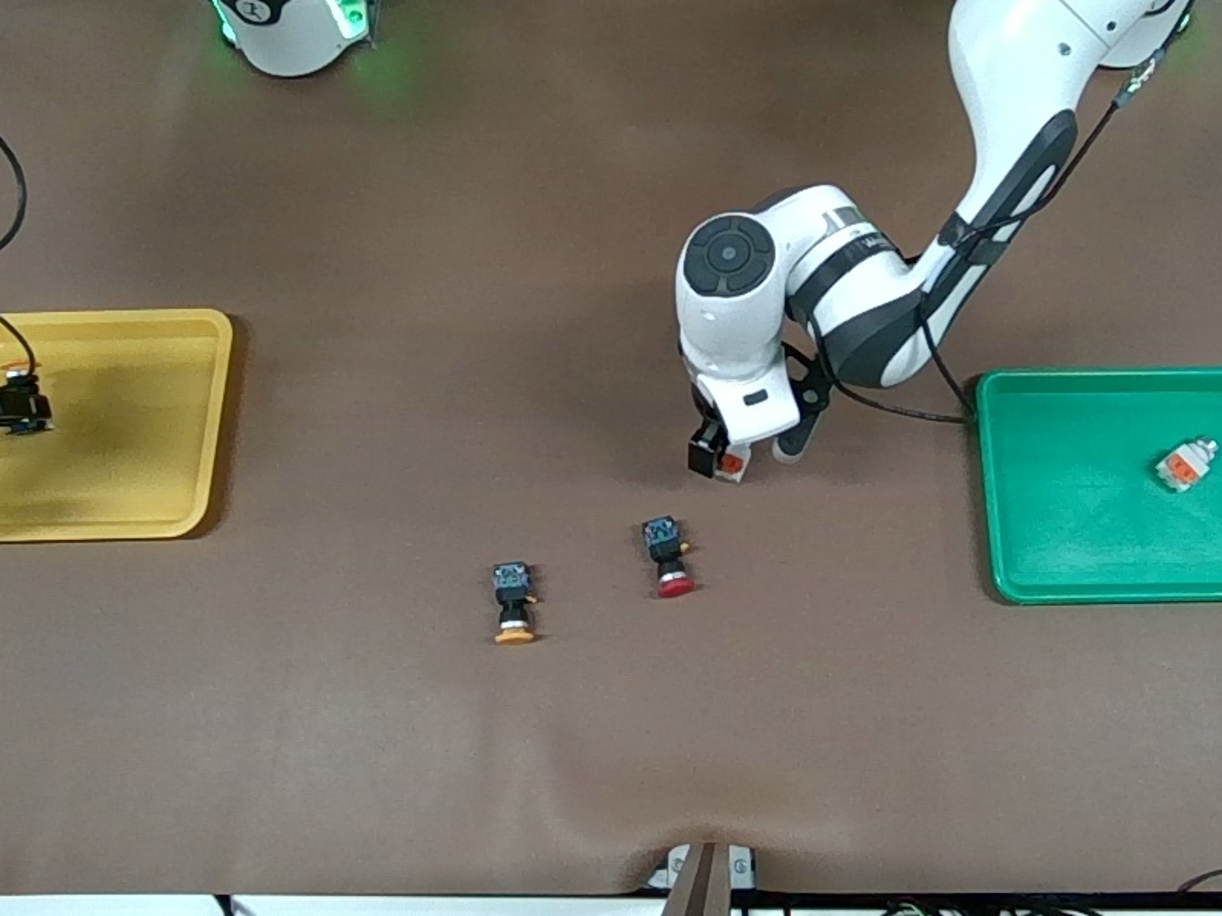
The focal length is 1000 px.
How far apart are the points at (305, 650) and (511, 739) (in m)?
0.24
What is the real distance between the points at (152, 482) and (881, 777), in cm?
83.9
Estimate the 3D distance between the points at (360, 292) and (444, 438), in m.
0.21
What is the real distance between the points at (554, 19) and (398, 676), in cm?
83.0
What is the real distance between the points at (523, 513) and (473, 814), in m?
0.30
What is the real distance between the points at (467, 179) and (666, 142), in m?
0.25
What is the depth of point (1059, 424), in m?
1.11
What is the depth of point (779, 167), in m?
1.23
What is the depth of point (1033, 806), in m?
0.97
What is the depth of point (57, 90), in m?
1.28
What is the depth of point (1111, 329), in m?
1.14
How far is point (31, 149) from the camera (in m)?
1.25
